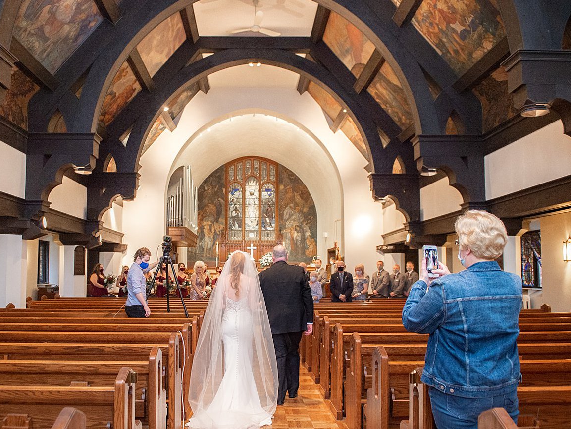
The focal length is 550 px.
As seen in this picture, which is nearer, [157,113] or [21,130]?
[21,130]

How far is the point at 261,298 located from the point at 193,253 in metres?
21.4

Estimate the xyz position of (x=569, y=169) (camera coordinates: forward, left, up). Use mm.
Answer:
(7547, -3784, 598)

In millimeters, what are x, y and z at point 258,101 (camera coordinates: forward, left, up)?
(17026, 843, 3491)

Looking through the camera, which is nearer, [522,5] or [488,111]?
[522,5]

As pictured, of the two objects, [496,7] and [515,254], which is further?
[515,254]

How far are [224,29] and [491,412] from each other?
1235cm

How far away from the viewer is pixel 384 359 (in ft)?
12.2

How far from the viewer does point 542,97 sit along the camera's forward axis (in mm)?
6082

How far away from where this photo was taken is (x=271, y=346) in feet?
17.2

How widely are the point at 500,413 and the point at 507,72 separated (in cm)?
537

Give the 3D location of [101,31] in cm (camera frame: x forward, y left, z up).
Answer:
(928, 316, 314)

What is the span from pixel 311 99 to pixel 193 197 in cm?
674

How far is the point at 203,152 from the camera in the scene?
2215cm

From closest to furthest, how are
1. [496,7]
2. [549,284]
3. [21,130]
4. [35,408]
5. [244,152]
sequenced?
[35,408] < [496,7] < [21,130] < [549,284] < [244,152]

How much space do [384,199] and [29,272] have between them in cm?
944

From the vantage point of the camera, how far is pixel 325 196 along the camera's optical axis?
2373cm

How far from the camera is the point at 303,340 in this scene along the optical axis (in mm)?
9272

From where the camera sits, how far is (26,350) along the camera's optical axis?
394 cm

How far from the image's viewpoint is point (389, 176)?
12808 mm

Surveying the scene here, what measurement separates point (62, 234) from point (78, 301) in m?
2.55

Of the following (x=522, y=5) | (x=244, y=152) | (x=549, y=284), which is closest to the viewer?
(x=522, y=5)

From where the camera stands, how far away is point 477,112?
10.1 m
